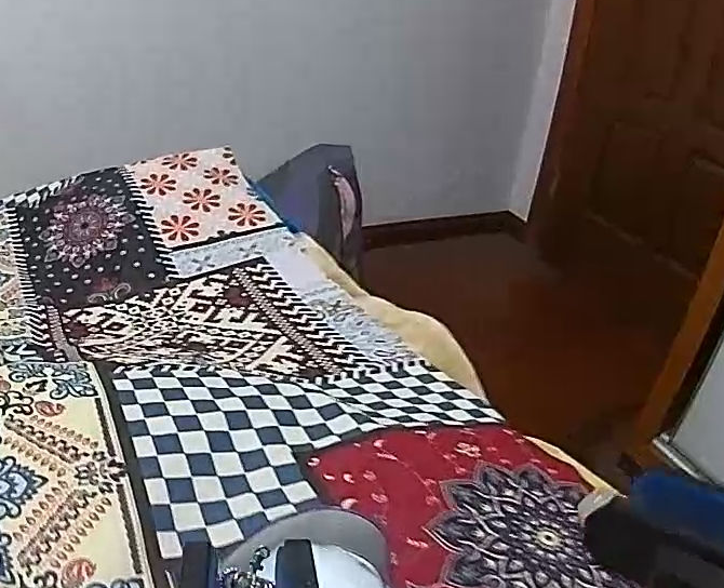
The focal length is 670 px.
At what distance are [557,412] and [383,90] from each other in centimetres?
94.5

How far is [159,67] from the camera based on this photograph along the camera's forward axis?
1353 millimetres

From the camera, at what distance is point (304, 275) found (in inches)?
25.09

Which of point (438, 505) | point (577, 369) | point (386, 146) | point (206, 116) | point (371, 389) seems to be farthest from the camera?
point (386, 146)

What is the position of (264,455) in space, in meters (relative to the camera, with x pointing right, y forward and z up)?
(-0.052, 0.345, -0.086)

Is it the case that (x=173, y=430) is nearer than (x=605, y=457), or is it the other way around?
(x=173, y=430)

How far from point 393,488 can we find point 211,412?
11.1 centimetres

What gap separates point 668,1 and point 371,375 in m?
1.722

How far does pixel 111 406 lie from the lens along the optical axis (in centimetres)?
34.2

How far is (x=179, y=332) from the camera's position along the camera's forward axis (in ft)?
1.772

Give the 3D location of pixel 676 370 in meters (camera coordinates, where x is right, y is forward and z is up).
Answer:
(0.613, 1.177, -0.124)

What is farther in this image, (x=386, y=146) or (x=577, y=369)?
(x=386, y=146)

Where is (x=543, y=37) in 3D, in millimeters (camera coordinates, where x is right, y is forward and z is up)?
(613, 2024, 850)

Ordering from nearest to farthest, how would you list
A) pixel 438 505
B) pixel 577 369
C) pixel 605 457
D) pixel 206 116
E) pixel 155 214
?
pixel 438 505, pixel 155 214, pixel 605 457, pixel 206 116, pixel 577 369

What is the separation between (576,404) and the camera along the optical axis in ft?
4.973

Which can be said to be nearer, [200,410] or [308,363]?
[200,410]

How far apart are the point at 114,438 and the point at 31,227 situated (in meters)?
0.450

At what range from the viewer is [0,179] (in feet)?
4.074

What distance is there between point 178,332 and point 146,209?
0.202 m

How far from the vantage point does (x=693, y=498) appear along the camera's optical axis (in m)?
0.155

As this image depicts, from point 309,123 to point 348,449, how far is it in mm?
1414

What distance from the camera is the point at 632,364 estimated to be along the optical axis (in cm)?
172.6

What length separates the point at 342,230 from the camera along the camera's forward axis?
4.906 ft
